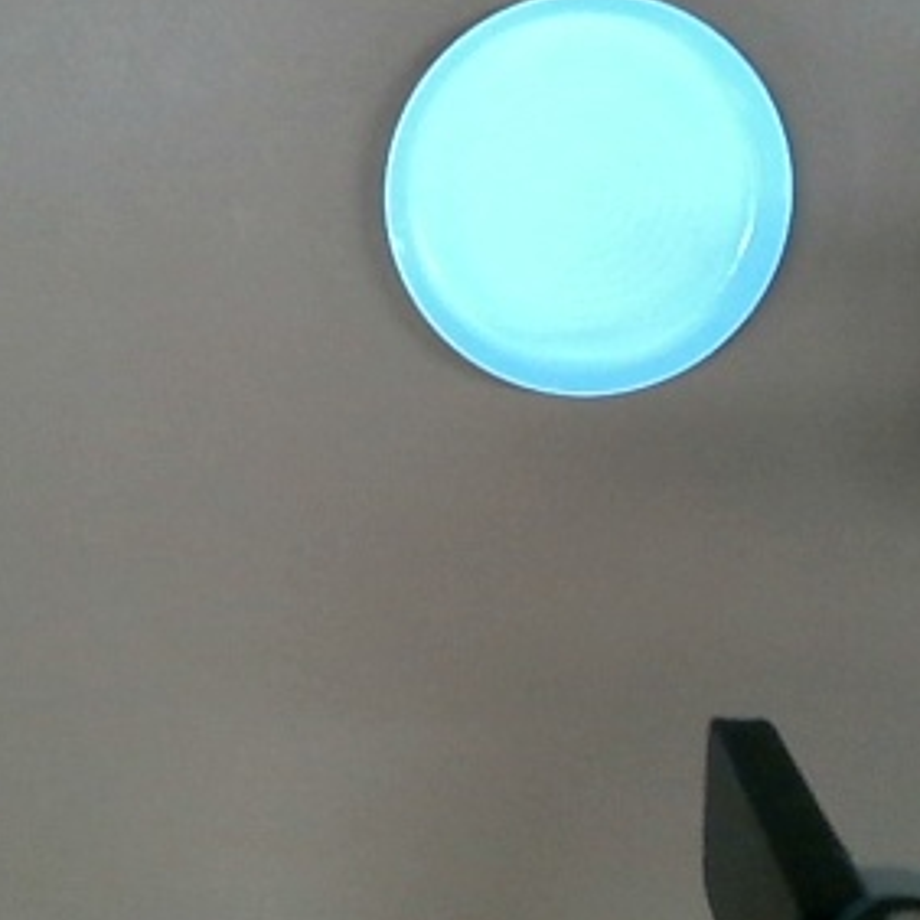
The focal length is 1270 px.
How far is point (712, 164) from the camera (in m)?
0.586
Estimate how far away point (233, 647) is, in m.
0.636
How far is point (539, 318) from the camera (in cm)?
60.0
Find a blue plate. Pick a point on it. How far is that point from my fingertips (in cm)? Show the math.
Where the fingertips would meet: pixel (332, 789), depth: about 16.4 cm
Blue plate: pixel (592, 158), depth: about 59.0 cm
Forward = object depth - fingertip depth = 59.0 - 16.4 = 42.6 cm
Right of the fingertips: about 9.4 cm
Down from the fingertips: about -13.3 cm
Total distance = sqrt(forward^2 + right^2 + down^2) = sqrt(42.6^2 + 9.4^2 + (-13.3)^2) = 45.6 cm
